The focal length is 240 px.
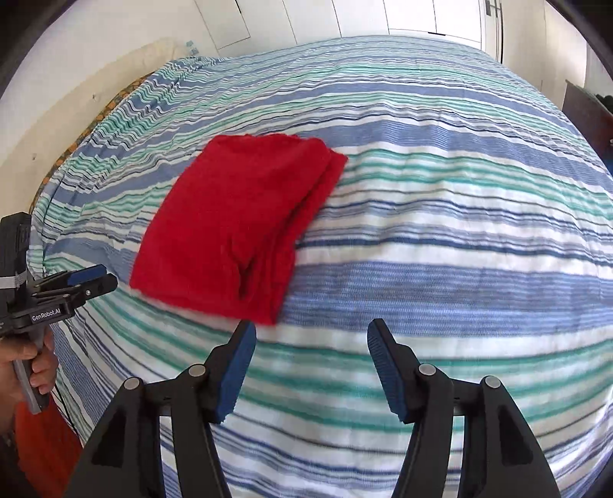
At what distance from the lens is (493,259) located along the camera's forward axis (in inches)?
5.29

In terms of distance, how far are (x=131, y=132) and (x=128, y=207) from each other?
57.8 cm

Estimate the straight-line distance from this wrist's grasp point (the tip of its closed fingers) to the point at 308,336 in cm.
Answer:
2.0

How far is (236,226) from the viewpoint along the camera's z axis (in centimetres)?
19.5

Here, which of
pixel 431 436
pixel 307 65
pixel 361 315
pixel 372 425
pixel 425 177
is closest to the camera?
pixel 431 436

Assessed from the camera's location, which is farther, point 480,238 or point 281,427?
point 480,238

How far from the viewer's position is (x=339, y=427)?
0.370 feet

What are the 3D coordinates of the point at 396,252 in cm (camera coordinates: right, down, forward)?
(6.3, -0.7, 15.9)

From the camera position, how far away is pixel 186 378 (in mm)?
67

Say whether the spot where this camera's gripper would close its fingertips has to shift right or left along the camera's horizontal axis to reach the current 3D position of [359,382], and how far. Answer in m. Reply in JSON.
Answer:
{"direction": "right", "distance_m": 0.030}

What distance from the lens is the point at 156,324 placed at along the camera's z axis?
18.2cm

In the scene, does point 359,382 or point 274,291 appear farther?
point 274,291

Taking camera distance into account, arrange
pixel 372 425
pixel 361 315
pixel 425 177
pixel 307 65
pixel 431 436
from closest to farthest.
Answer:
pixel 431 436, pixel 372 425, pixel 361 315, pixel 425 177, pixel 307 65

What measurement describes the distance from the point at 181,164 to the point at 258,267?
0.311 meters

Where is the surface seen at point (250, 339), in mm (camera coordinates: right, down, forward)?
(-26, 35, 102)

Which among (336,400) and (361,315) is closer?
(336,400)

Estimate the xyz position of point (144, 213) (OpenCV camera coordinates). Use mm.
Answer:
(-252, -75, 295)

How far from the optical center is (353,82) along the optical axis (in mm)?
360

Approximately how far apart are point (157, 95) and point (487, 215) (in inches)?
48.48

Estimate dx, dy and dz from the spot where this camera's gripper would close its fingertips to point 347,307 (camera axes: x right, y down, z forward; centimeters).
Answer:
(2.5, -0.7, 2.1)

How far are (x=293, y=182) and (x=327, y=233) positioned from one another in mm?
65

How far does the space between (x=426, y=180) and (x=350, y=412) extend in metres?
0.194

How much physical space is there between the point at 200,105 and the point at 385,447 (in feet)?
2.852

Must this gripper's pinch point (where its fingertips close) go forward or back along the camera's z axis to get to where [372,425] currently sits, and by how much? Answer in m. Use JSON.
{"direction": "back", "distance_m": 0.020}

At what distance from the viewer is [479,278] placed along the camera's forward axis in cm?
13.2

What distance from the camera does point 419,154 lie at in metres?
0.206

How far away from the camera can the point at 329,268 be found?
16.7cm
